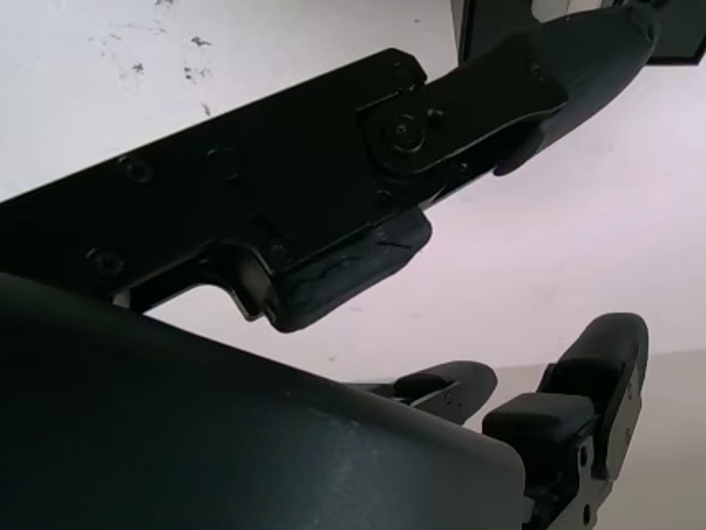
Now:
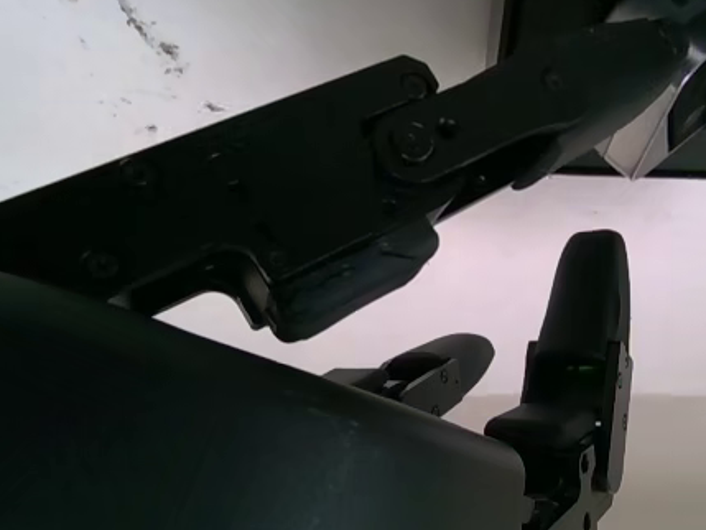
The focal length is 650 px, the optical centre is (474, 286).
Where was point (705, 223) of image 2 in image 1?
[645, 147]
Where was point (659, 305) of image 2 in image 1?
[609, 245]
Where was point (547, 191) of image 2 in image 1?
hidden
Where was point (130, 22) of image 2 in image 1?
out of view
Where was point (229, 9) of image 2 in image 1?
out of view
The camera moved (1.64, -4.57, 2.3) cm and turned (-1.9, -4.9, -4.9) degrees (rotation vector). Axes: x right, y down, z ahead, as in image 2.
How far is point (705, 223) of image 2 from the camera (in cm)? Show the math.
Same point in image 1: (645, 147)
Lens distortion: small
Without the rotation = (645, 147) rotated by (1.9, 4.9, 4.9) degrees = (720, 138)
Shift in y = 138 - 223 = -85 px
Pixels from centre = 138 - 286 = -148 px
Depth = (focal length * move down - pixels from centre * move ahead) / shift = (650 * (-4.57) - (-148) * 2.3) / (-85) = (-2970.5 - (-340.4)) / (-85) = -2630.1 / (-85) = 30.9 cm
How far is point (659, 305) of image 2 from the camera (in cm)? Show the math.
Same point in image 1: (609, 245)
Lens distortion: small
Without the rotation = (609, 245) rotated by (1.9, 4.9, 4.9) degrees = (673, 237)
Shift in y = 237 - 305 = -68 px
Pixels from centre = 237 - 286 = -49 px
Depth = (focal length * move down - pixels from centre * move ahead) / shift = (650 * (-4.57) - (-49) * 2.3) / (-68) = (-2970.5 - (-112.7)) / (-68) = -2857.8 / (-68) = 42.0 cm
